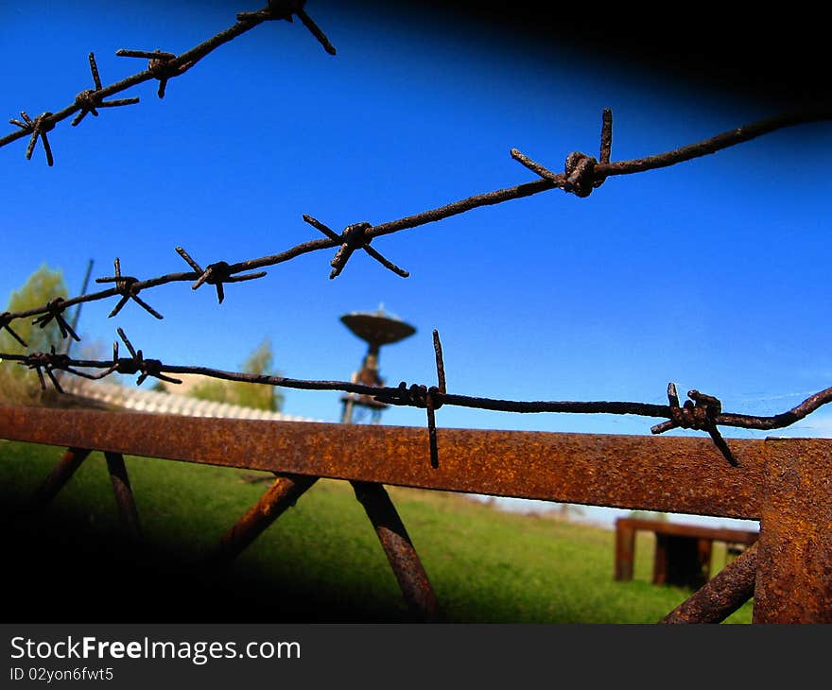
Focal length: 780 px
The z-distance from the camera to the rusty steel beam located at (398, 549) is 61.0 cm.
